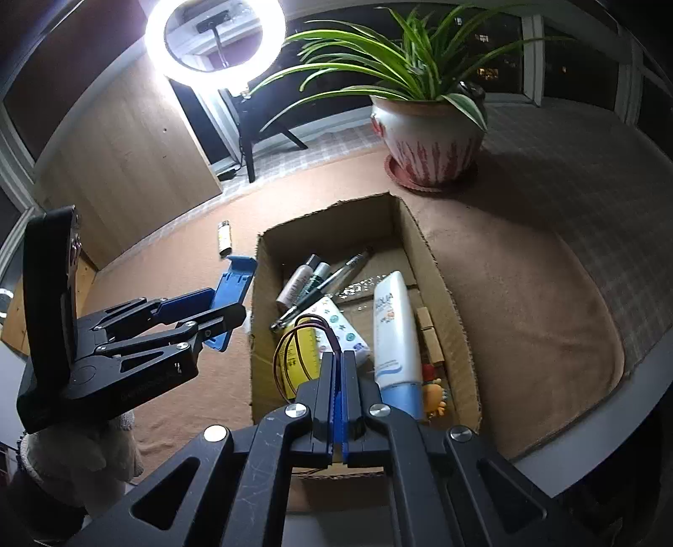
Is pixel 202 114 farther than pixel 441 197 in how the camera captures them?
Yes

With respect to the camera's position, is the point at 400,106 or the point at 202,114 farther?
the point at 202,114

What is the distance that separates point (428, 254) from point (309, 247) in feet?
0.499

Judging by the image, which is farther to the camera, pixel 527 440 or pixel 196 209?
pixel 196 209

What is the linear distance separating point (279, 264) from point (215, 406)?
193 millimetres

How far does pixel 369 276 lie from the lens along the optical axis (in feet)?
0.950

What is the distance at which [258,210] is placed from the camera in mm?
428

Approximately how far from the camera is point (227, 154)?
1.861 feet

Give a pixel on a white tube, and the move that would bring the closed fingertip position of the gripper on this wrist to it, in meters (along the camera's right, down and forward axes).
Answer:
(395, 328), offset (0.047, -0.006, 0.082)

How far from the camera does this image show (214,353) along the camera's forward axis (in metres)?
0.299

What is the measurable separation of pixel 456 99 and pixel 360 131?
41.6cm

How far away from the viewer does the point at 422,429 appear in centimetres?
7.1

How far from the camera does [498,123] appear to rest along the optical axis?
1.365 ft

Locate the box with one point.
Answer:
(433, 261)

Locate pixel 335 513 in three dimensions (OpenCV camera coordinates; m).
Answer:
(-0.002, 0.204, 0.174)

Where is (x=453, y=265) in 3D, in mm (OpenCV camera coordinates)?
(132, -30, 274)

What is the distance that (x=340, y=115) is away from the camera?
540 mm

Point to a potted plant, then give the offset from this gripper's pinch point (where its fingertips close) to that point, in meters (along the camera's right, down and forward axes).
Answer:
(428,139), offset (0.105, -0.214, 0.123)

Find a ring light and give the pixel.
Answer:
(214, 38)

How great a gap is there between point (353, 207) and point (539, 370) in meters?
0.265

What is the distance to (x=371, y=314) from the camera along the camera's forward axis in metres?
0.267

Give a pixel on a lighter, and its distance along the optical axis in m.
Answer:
[224, 237], 0.402 m
